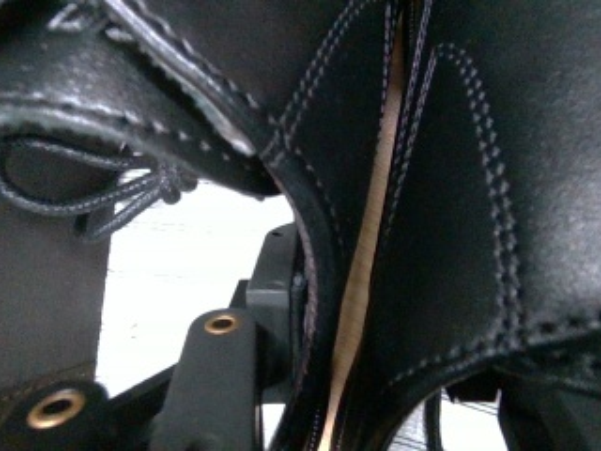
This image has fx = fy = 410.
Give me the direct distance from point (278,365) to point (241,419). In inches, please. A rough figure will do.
1 in.
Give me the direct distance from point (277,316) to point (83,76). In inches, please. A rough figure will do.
2 in.
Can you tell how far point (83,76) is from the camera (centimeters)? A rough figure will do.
5 cm.
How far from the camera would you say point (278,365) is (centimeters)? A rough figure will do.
8 cm.
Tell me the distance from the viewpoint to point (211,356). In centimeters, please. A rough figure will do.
6 cm.
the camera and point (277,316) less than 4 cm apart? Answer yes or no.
No.
